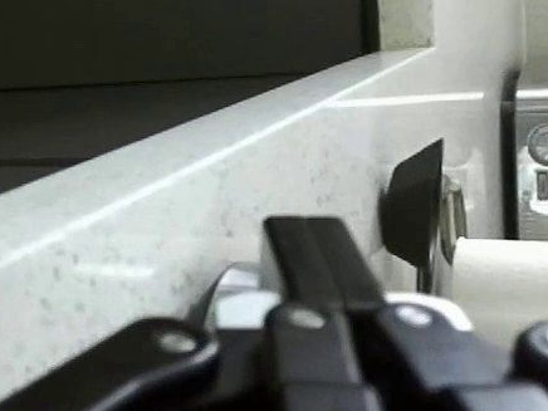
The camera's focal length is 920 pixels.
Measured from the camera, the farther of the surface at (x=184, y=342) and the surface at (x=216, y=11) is the surface at (x=216, y=11).
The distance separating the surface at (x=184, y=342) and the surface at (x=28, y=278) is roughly 60 mm.
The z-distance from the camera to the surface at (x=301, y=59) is 621 mm.
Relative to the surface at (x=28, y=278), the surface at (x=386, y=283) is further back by 283 mm.
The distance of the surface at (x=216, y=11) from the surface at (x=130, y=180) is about 428 mm.
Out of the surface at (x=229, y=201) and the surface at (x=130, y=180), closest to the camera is the surface at (x=130, y=180).
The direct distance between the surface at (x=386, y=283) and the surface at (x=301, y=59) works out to 219 mm.
